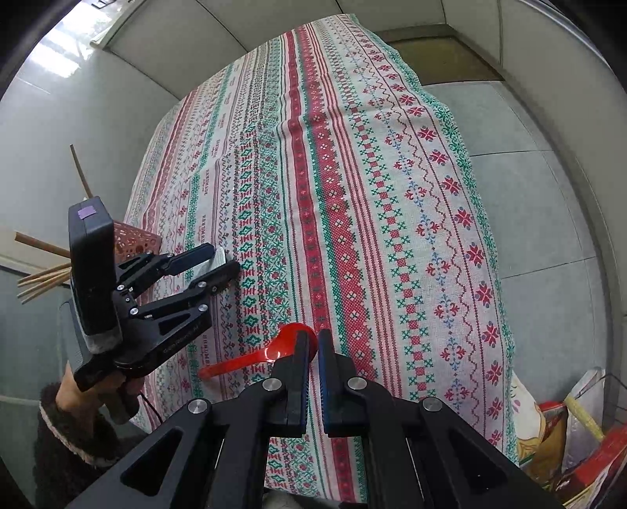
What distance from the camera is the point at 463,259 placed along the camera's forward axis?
148mm

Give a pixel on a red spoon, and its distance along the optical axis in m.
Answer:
(274, 348), 0.144 m

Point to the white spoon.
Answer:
[218, 259]

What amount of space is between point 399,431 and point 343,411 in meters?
0.02

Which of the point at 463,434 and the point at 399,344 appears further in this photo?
the point at 399,344

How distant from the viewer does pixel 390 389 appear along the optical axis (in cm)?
15.4

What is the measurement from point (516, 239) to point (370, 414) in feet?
1.75

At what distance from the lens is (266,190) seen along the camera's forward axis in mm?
233

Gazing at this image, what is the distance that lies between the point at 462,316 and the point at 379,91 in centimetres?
23.7

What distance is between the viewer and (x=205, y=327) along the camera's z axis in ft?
0.54

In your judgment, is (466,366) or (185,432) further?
(466,366)

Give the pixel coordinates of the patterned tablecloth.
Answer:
(352, 195)

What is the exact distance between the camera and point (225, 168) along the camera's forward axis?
27.2 cm

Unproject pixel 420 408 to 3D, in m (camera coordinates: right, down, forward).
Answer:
(0.034, 0.042, 0.063)

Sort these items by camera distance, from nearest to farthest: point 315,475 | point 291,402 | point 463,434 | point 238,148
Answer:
point 463,434, point 291,402, point 315,475, point 238,148

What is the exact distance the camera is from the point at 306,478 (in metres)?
0.16

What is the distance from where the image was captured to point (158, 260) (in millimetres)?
198

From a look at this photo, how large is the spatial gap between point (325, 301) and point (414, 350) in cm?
7.7

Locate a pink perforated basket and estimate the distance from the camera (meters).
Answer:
(135, 239), 0.269 meters

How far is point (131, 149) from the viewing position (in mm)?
585

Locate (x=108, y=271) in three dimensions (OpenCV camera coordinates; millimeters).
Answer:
(-116, -2, 99)
